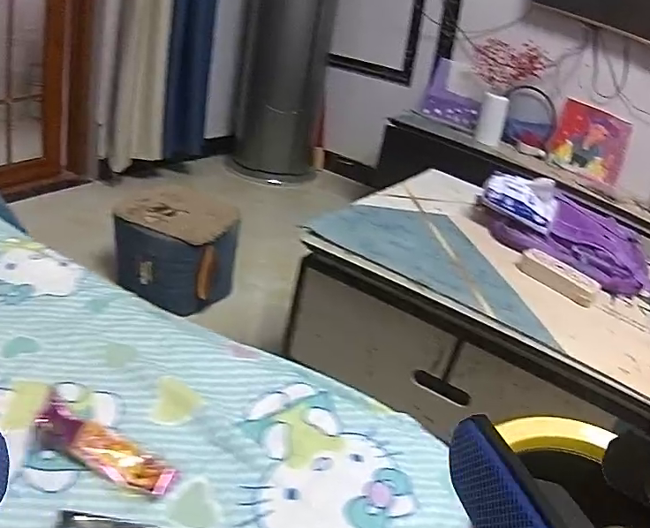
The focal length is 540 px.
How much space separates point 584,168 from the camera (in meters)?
1.981

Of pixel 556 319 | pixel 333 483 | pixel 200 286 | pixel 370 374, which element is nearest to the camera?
pixel 333 483

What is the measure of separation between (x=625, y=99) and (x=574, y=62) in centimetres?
25.7

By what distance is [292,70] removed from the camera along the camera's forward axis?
7.490 feet

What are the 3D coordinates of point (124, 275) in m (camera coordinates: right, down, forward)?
(-0.536, 0.028, 1.390)

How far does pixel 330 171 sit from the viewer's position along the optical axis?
2730 millimetres

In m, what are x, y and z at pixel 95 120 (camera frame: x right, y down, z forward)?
(-0.891, -0.583, 1.976)

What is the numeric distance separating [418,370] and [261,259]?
955 mm

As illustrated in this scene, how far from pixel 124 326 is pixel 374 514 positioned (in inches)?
8.40

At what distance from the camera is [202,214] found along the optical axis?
1.384 meters

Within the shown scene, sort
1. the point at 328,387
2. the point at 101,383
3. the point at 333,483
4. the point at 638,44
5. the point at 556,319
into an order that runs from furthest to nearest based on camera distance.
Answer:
1. the point at 638,44
2. the point at 556,319
3. the point at 328,387
4. the point at 101,383
5. the point at 333,483

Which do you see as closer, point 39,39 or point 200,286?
point 200,286

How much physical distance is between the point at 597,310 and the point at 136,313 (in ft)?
2.734

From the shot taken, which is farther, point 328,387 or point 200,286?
point 200,286

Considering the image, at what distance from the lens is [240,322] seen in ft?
4.622

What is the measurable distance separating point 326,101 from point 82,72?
46.78 inches

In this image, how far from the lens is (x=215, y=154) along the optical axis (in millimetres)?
2603

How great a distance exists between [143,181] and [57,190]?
1.229 feet

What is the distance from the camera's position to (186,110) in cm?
215.2

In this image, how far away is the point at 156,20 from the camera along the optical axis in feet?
6.035

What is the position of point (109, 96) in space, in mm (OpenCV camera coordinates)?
(-829, -673, 1958)

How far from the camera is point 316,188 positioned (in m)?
2.481
